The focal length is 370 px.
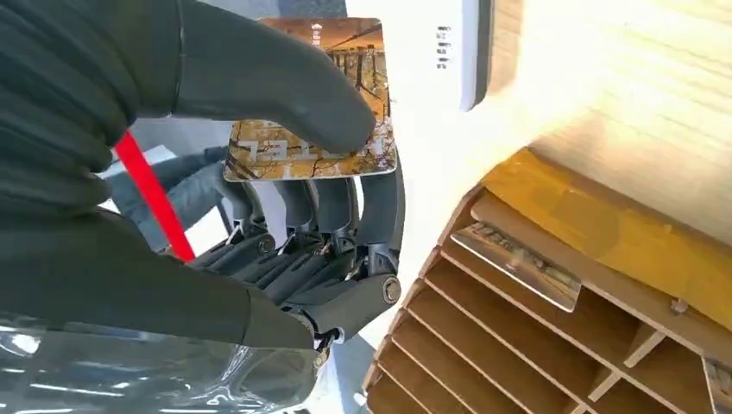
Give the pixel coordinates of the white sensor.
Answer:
(423,52)

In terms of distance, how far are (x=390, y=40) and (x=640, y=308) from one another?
0.651 ft

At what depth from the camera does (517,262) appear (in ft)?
0.58

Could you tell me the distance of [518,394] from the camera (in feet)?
0.69

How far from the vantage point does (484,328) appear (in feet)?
0.76

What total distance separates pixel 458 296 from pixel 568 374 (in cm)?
6.9

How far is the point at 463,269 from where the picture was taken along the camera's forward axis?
0.698 ft

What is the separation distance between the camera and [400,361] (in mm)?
273

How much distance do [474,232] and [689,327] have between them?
0.10 m

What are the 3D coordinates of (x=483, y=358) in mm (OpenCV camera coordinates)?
(71, 90, 225)

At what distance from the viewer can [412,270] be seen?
0.43 meters

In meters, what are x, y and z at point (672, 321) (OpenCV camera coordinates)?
(0.130, 0.047, 0.157)

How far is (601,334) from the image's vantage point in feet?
0.60

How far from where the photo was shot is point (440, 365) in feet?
0.82

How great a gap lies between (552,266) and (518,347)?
0.06m
